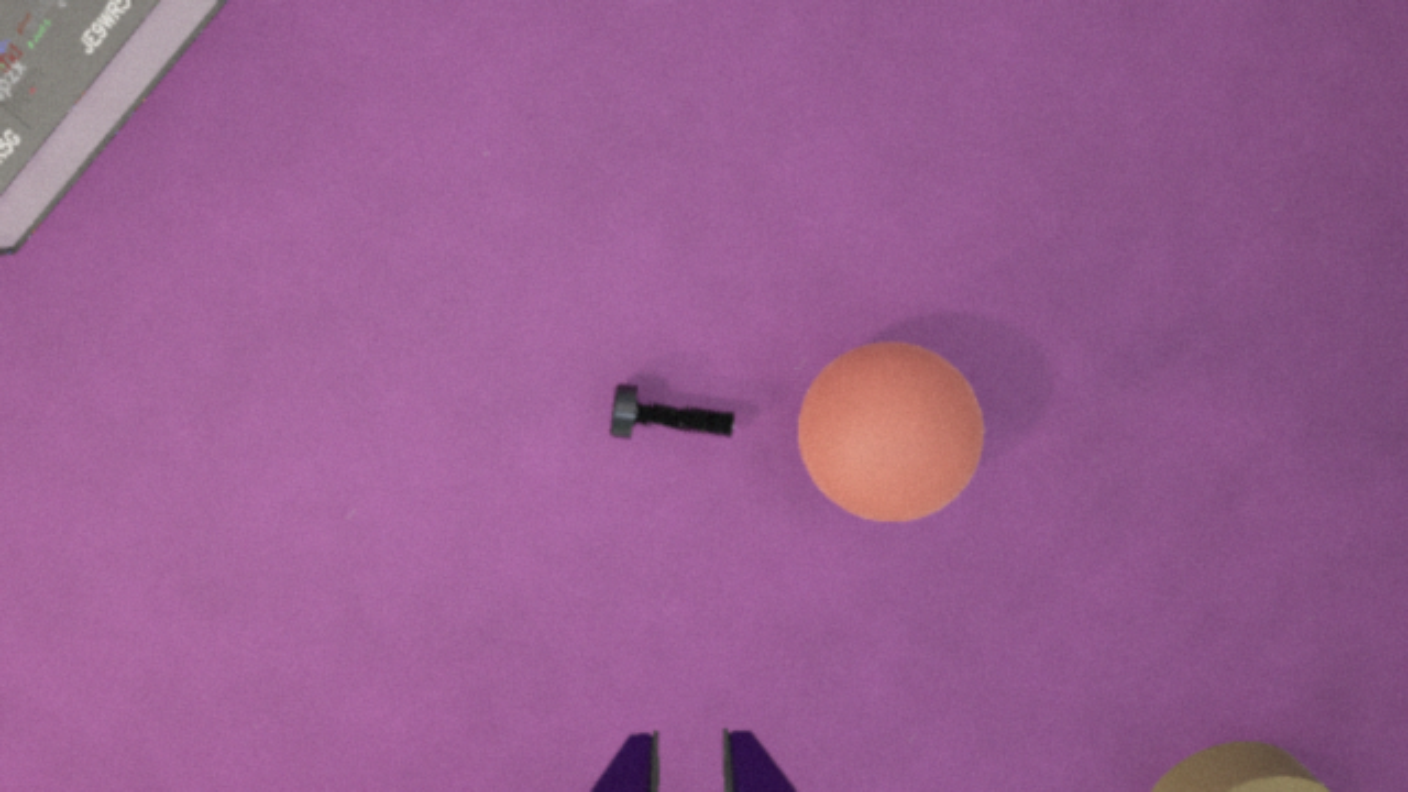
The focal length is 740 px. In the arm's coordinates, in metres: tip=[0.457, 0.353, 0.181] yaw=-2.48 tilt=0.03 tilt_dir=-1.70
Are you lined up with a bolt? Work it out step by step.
Bolt: pixel (665, 414)
Where the gripper would land: (677, 423)
Error right in the picture ~ -0.005 m
Error up in the picture ~ 0.004 m
Picture right, in the arm's axes = (cos(yaw), sin(yaw)) = (cos(-2.48), sin(-2.48)) = (-0.789, -0.614)
Picture up, in the arm's axes = (-sin(yaw), cos(yaw)) = (0.614, -0.789)
Move = error right * picture right + error up * picture up = -0.005 * (-0.789, -0.614) + 0.004 * (0.614, -0.789) = (0.006, 0.000) m
Goal = tip + move = (0.457, 0.353) + (0.006, 0.000) = (0.463, 0.353) m
Length of the move = sqrt(0.006**2 + 0.000**2) = 0.006 m
Lined up (within 0.02 m)? 0.006 < 0.02, so yes
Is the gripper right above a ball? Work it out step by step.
Ball: pixel (892, 432)
Where the gripper would land: (677, 423)
Error right in the picture ~ 0.074 m
Error up in the picture ~ 0.013 m
Picture right, in the arm's axes = (cos(yaw), sin(yaw)) = (cos(-2.48), sin(-2.48)) = (-0.789, -0.614)
Picture up, in the arm's axes = (-sin(yaw), cos(yaw)) = (0.614, -0.789)
Move = error right * picture right + error up * picture up = 0.074 * (-0.789, -0.614) + 0.013 * (0.614, -0.789) = (-0.050, -0.056) m
Goal = tip + move = (0.457, 0.353) + (-0.050, -0.056) = (0.407, 0.297) m
Length of the move = sqrt((-0.050)**2 + (-0.056)**2) = 0.075 m
Lined up (within 0.02 m)? 0.075 >= 0.02, so no
